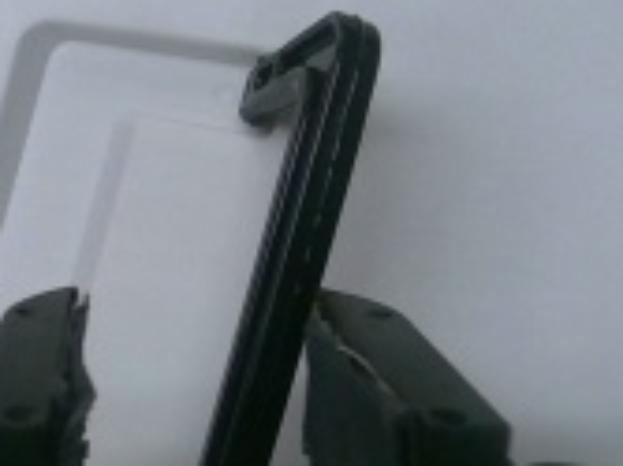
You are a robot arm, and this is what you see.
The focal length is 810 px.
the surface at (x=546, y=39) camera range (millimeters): 160
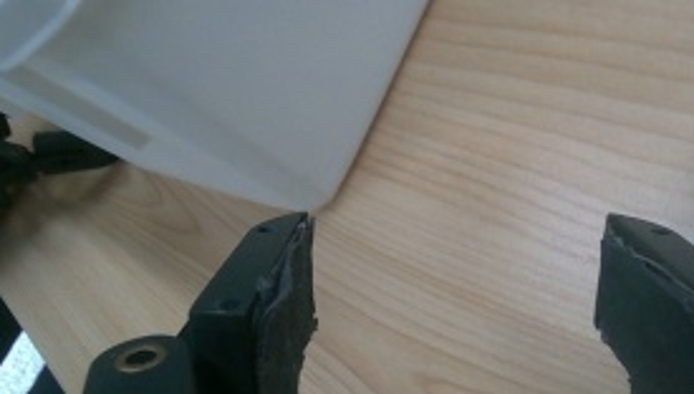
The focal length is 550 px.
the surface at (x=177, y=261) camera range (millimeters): 275
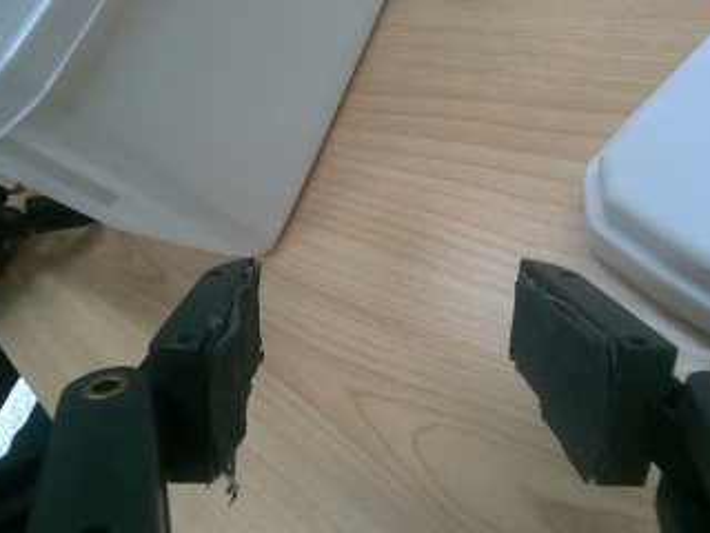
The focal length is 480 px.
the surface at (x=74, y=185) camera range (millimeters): 181
